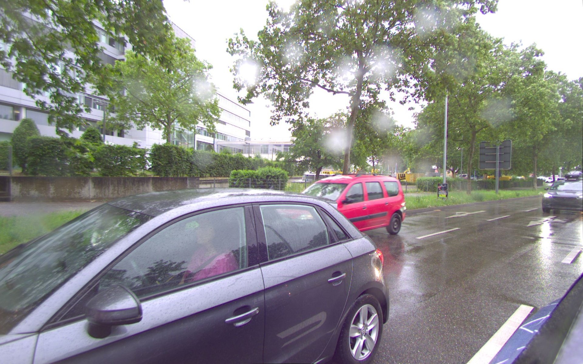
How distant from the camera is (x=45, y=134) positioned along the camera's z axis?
3538 cm

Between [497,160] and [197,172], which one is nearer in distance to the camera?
[197,172]

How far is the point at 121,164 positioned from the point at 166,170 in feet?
7.85

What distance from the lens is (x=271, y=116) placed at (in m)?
14.1

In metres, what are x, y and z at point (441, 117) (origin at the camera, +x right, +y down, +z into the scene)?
(11.82, -4.52, 23.20)

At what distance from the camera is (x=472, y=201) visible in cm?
1915

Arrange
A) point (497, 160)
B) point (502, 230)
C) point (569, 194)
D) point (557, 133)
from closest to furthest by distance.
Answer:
point (502, 230)
point (569, 194)
point (497, 160)
point (557, 133)

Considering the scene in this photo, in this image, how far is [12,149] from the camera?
46.3 ft

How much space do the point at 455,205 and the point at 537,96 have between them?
9196mm

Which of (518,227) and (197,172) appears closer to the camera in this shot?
(518,227)

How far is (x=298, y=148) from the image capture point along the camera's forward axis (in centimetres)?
3323

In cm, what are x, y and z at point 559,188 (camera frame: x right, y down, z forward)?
(1354, 49, 1499)

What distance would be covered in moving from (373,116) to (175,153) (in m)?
11.9

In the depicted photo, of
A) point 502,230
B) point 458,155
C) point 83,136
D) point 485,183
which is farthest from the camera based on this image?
point 485,183

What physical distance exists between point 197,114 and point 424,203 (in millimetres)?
25602

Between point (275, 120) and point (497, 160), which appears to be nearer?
point (275, 120)

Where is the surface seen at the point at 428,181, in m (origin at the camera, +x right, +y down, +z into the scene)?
(17.46, 0.33, 37.25)

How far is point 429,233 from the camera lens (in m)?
8.41

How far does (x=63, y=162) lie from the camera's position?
14362 millimetres

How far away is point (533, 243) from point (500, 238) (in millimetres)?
704

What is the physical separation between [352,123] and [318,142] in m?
20.9

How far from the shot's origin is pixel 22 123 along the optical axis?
46.9 feet

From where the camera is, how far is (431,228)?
9.27 m
